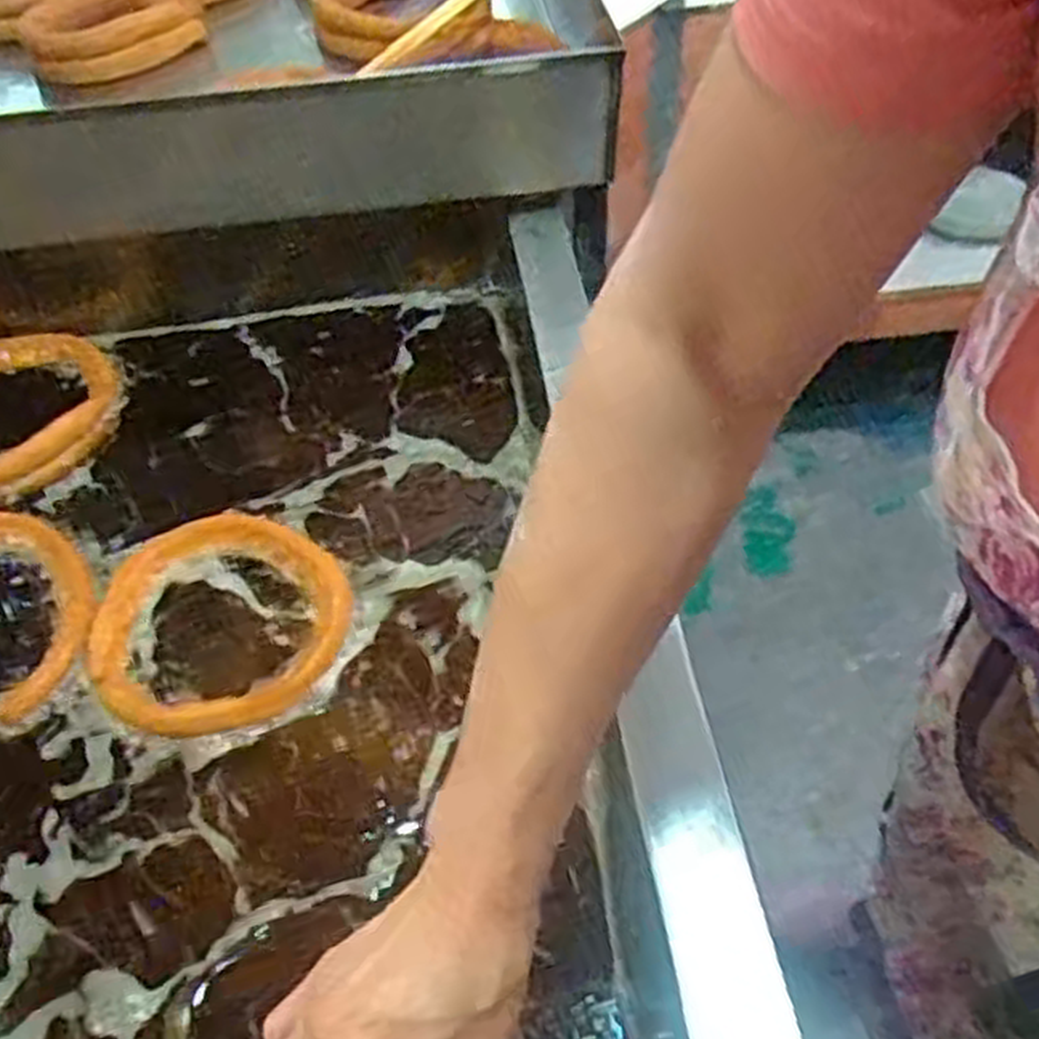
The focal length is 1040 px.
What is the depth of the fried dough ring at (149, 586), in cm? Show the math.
Edge pixels: (92, 624), (351, 624)
Real size ≈ 16.2 cm
Size in pixels = 351 - 92 = 259 px
Depth = focal length * real size / size in pixels = 1040 * 16.2 / 259 = 65.1 cm
